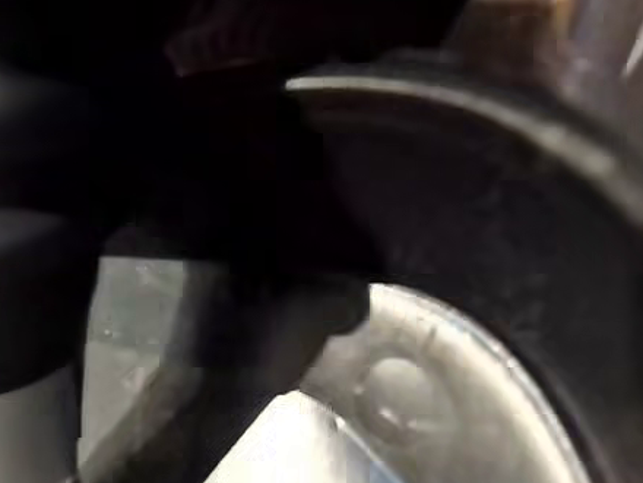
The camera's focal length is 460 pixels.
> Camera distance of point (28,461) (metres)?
Around 0.063 metres.
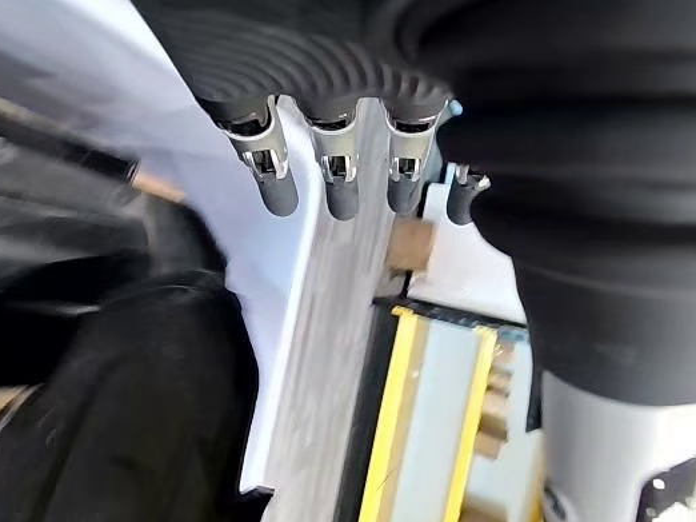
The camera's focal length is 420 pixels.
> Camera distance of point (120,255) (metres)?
Around 0.267 metres.
